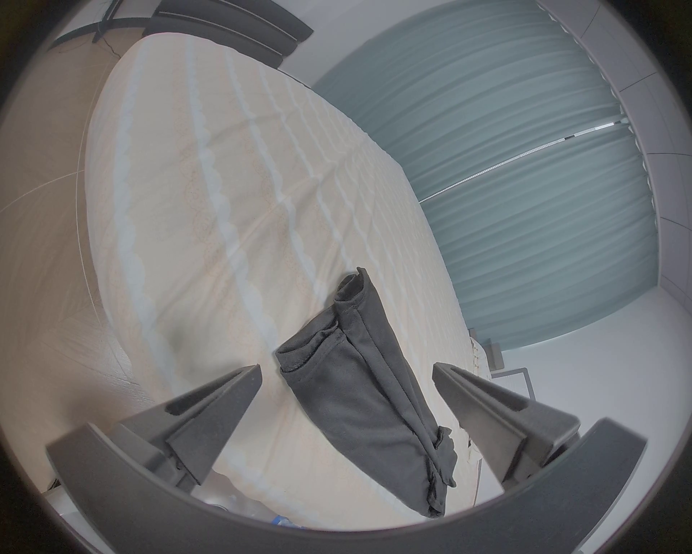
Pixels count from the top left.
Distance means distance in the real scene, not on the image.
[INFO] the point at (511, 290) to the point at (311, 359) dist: 190 centimetres
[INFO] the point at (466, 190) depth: 123 centimetres
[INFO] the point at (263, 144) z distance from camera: 19 centimetres
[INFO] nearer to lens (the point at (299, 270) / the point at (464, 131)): the point at (299, 270)
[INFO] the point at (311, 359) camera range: 14 centimetres
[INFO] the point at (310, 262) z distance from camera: 20 centimetres
